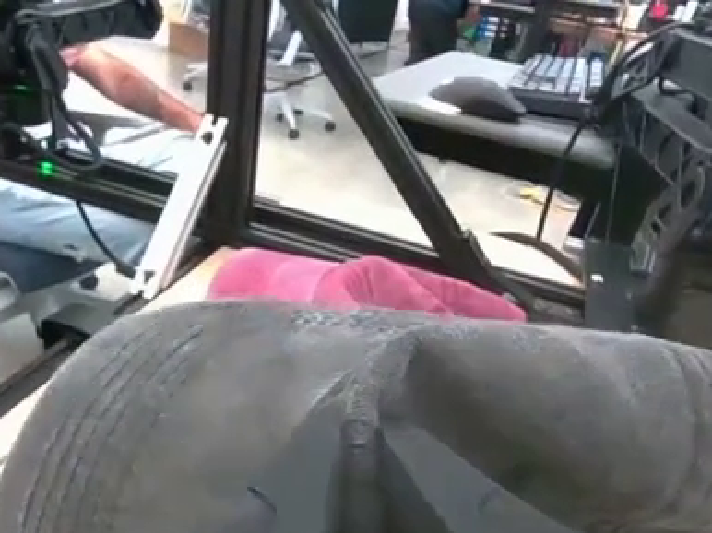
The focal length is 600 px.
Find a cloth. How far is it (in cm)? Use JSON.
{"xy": [262, 275], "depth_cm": 40.1}
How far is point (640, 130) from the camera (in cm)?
52.1
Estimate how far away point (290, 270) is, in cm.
39.9
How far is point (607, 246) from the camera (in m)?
0.552
